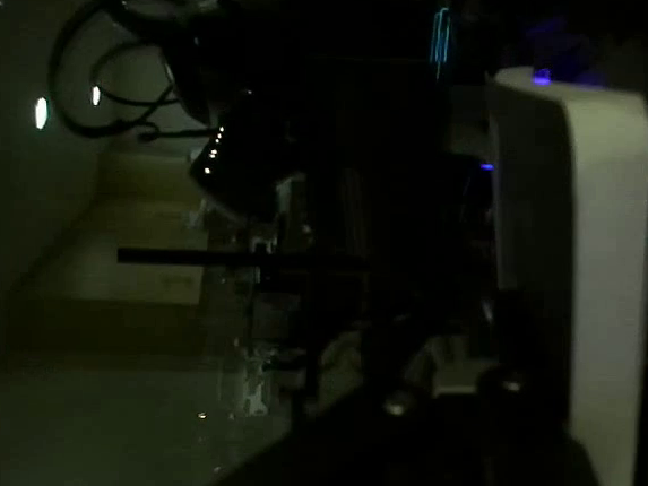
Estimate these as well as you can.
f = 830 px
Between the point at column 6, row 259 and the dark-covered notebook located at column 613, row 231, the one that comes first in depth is the dark-covered notebook located at column 613, row 231.
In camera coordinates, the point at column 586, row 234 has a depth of 11.0 cm.
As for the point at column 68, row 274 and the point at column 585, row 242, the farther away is the point at column 68, row 274.
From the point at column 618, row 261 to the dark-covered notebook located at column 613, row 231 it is 0.4 cm.
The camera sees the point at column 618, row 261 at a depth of 11.0 cm.
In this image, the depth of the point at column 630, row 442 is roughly 11.9 cm.
